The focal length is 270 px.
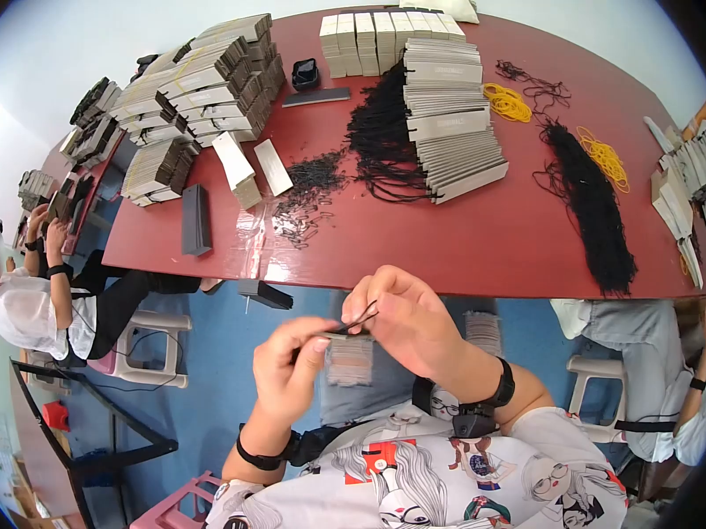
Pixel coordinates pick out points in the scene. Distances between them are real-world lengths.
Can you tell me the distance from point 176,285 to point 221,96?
0.878 meters

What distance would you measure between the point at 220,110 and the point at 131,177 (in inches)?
8.57

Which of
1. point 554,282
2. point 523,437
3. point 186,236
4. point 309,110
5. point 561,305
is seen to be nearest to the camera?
point 523,437

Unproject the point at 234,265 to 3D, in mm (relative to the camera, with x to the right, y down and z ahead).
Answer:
(-165, 1, 354)

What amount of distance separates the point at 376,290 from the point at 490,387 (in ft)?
0.599

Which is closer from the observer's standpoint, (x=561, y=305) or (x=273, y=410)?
(x=273, y=410)

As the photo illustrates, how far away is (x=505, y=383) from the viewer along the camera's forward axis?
25.1cm

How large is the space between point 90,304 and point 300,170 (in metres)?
0.902

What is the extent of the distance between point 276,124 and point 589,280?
1.922 ft

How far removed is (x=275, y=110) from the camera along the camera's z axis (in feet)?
1.480

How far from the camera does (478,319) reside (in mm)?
526

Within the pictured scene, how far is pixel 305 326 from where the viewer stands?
218 mm

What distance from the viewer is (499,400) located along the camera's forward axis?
254 millimetres

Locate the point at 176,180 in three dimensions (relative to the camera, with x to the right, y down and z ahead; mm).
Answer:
(-312, -152, 391)

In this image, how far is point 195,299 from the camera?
1161 mm

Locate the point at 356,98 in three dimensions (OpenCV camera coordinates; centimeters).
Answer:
(1.1, -30.4, 42.9)

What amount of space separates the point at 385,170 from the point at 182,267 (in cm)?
34.5

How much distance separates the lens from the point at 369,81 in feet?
1.472

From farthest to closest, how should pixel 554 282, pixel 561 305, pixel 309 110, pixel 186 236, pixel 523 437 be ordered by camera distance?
1. pixel 561 305
2. pixel 309 110
3. pixel 186 236
4. pixel 554 282
5. pixel 523 437

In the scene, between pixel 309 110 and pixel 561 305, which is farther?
pixel 561 305

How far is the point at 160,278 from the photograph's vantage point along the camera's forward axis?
0.797 metres

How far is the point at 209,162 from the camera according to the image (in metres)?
0.439

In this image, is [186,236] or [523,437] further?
[186,236]
